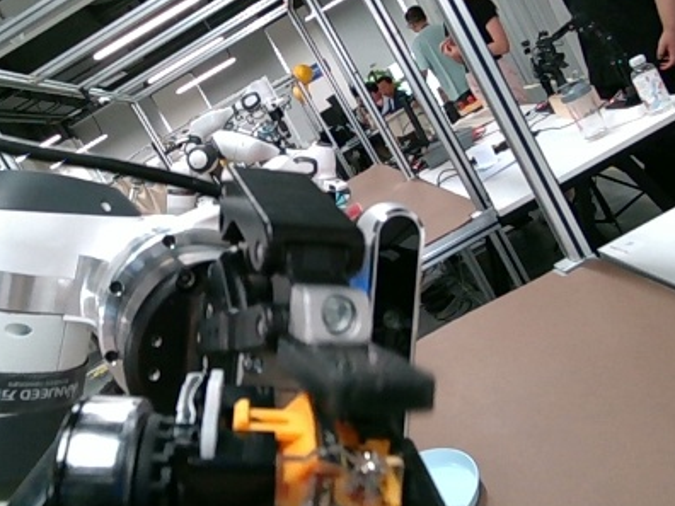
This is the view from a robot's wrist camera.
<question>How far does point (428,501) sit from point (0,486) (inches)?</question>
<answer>8.9 inches</answer>
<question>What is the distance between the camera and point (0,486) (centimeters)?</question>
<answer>27.8 centimeters</answer>
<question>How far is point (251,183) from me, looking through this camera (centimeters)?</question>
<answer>19.5 centimeters</answer>
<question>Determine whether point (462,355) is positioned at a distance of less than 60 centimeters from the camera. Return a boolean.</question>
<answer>false</answer>
